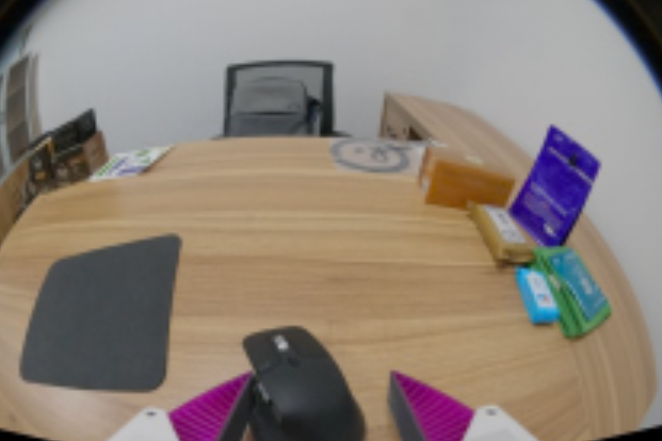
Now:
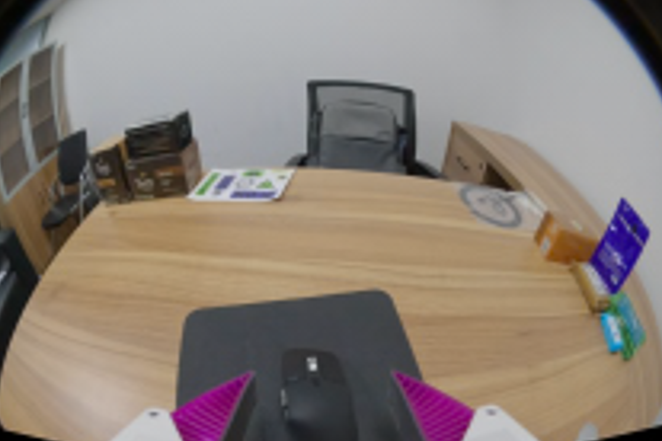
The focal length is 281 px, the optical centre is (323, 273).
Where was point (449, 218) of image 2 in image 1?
[300, 168]
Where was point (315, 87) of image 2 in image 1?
[234, 71]
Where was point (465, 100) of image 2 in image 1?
[407, 74]
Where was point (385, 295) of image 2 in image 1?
[176, 238]
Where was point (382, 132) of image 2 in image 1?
[291, 105]
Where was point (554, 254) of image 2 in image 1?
[437, 194]
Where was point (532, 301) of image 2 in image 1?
[374, 244]
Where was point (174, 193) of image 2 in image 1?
[81, 177]
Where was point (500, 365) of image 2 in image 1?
[279, 313]
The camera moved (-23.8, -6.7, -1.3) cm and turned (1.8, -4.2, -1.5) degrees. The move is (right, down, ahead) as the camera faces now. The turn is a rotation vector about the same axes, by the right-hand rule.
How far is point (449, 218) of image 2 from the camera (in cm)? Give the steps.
Same point in image 1: (300, 168)
Lens distortion: too large to triangulate
Depth by eye ≈ 48.5 cm
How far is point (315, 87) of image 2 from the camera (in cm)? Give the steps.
Same point in image 1: (234, 71)
Lens distortion: too large to triangulate
Depth by eye ≈ 90.7 cm
